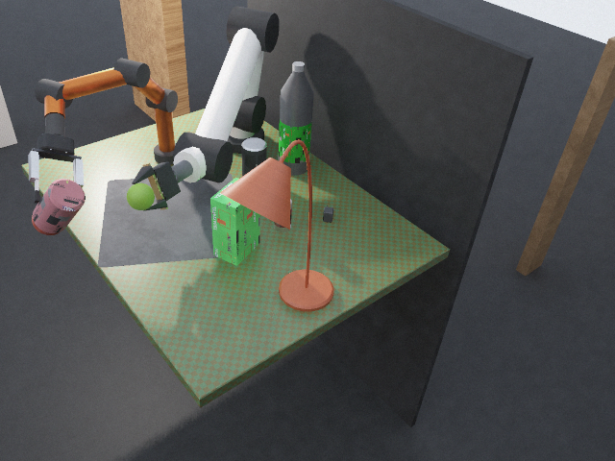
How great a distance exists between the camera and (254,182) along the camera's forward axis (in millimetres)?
914

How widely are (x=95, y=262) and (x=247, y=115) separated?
0.597 metres

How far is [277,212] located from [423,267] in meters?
0.579

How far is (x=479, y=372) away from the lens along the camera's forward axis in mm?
2191

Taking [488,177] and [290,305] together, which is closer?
[290,305]

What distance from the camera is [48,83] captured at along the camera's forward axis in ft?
4.442

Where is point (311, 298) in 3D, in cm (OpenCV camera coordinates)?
(0.9, 14.6, 124.0)

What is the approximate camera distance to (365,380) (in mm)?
2112

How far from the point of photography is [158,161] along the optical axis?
1625 mm

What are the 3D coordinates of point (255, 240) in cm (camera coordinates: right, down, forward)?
(-12.4, 2.4, 136.5)

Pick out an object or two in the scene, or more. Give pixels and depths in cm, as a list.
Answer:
- jar (58, 206): 119.0 cm
- bottle (296, 118): 151.1 cm
- box (233, 228): 125.8 cm

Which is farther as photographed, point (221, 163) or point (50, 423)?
point (50, 423)

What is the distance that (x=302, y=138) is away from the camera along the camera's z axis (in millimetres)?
1555

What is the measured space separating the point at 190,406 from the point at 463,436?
94.2 cm

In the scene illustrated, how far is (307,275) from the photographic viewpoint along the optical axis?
123.7cm

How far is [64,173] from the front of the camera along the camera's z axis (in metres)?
1.569

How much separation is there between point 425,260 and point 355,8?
2.153ft

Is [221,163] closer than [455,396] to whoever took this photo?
Yes
